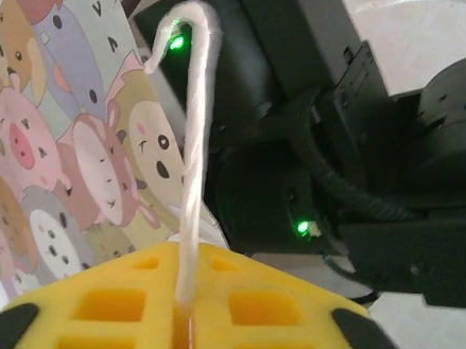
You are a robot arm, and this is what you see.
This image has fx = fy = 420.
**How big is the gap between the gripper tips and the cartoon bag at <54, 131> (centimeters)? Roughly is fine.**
12 cm

